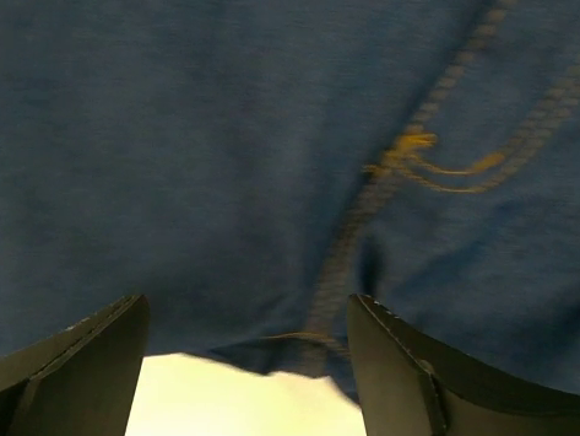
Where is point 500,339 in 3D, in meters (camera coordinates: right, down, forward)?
(0.098, 0.057, 0.225)

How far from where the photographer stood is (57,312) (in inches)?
9.81

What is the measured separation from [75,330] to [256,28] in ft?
0.465

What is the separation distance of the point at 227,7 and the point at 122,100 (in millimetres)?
63

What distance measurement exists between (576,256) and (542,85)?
73 millimetres

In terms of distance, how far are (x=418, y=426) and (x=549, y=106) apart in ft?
0.505

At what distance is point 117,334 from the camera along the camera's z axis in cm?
11.7

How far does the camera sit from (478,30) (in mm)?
186

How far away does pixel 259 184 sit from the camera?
214mm

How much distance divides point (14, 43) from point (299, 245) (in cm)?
16.4

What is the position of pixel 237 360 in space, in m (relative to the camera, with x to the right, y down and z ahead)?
(-0.028, 0.074, 0.244)

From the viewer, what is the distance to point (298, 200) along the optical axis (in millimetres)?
214

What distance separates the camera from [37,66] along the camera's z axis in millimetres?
222

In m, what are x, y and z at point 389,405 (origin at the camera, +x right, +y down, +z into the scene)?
(0.021, 0.039, 0.099)

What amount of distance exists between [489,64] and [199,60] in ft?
0.378

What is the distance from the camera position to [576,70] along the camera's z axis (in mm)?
184

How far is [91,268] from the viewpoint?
0.238m

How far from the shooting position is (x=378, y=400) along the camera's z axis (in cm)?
10.8
